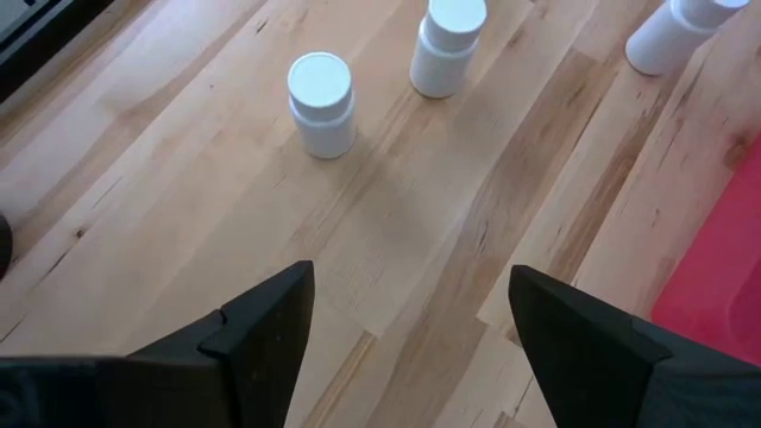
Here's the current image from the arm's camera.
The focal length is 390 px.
Given a maximum fingertip travel of 0.4m, is the white cap at pixel 456,19 within reach of the gripper?
Answer: yes
to avoid bumping into the white bottle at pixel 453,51, should the gripper go left or right?
Answer: left
If the gripper moves 0.08m forward, will its fingertips undershoot the white bottle?
Answer: yes
